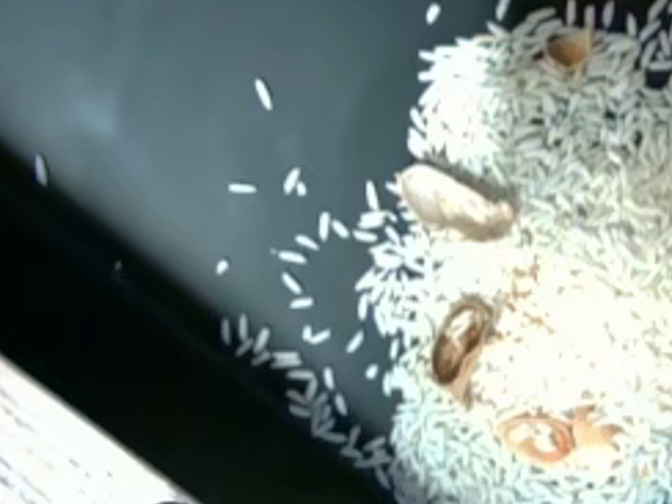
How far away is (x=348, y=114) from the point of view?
209mm

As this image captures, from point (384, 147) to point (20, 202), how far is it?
8.5 cm

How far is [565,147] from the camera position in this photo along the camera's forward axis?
203mm

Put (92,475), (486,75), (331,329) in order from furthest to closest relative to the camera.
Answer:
1. (92,475)
2. (331,329)
3. (486,75)

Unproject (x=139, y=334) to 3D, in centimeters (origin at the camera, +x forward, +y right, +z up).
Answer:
(22.3, -4.5, -1.9)

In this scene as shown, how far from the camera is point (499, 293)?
0.213 meters

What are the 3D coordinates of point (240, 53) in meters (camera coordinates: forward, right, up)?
(0.208, -0.020, 0.045)

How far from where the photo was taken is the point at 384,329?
0.725ft

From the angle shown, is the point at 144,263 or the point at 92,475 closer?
the point at 144,263

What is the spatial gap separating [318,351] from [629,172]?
8.7 centimetres

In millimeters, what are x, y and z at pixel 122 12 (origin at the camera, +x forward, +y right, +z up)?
(209, -46, 53)

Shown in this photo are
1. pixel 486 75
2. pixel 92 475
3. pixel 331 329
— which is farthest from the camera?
pixel 92 475

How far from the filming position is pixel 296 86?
0.209 m

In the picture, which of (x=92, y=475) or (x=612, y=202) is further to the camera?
(x=92, y=475)

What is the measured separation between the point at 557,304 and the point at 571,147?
38mm

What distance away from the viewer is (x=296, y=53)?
0.678ft

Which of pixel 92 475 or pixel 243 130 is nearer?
pixel 243 130

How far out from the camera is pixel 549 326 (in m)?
0.214

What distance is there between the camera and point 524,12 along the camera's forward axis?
7.78 inches

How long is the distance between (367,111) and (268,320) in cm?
5.7

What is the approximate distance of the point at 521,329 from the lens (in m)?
0.215

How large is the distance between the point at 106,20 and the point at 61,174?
3.7 cm

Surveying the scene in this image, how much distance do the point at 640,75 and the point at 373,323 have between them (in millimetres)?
87
